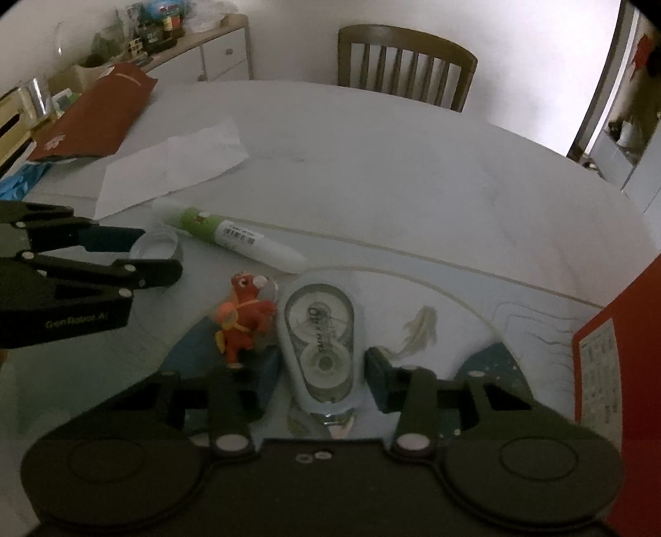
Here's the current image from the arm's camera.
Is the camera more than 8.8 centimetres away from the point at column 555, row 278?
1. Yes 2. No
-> 1.
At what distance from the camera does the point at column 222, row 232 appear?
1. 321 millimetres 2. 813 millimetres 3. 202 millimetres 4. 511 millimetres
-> 3.
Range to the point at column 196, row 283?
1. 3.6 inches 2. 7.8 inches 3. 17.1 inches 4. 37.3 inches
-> 2.
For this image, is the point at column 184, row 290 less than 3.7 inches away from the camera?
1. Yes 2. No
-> 2.
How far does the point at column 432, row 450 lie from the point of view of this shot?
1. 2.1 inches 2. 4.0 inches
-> 1.
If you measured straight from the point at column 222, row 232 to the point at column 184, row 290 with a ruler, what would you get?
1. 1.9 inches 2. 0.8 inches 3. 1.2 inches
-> 1.
